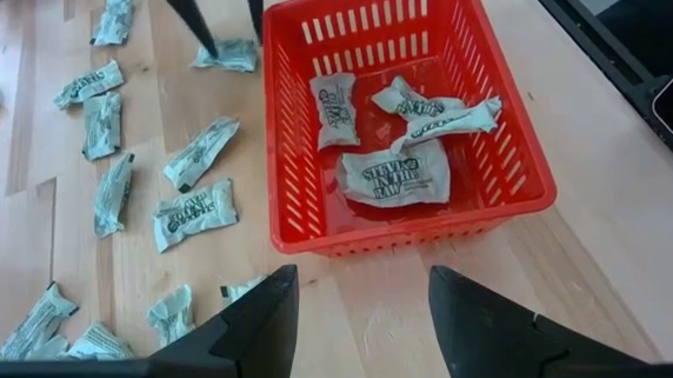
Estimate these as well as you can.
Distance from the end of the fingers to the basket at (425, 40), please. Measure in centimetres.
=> Close to 18.7 cm.
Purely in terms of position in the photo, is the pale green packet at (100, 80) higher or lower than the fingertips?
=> In the photo, the pale green packet at (100, 80) appears higher than the fingertips.
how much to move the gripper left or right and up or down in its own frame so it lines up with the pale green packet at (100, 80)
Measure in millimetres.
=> In the end effector's frame, pointing the fingers straight at the pale green packet at (100, 80) calls for a shift of 196 mm left and 53 mm up.
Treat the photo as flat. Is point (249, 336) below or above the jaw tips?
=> In the photo, point (249, 336) is below the jaw tips.
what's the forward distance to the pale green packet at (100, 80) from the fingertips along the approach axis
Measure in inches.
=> The pale green packet at (100, 80) is 8.9 in ahead.
